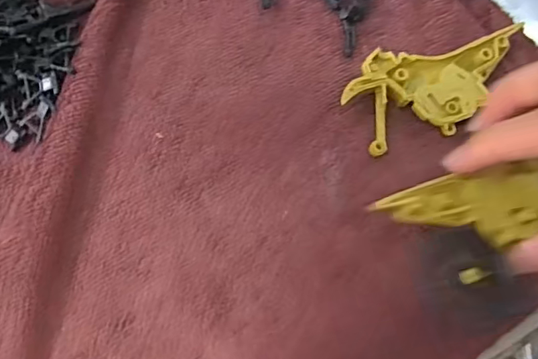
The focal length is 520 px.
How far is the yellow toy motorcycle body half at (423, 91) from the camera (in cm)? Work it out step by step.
Endpoints: (339, 101), (508, 50)
True span ≈ 9.2 cm
Span in pixels = √((508 − 339)² + (101 − 50)²) = 177 px
Depth = focal length × true span / span in pixels = 520 × 9.2 / 177 = 27.0 cm
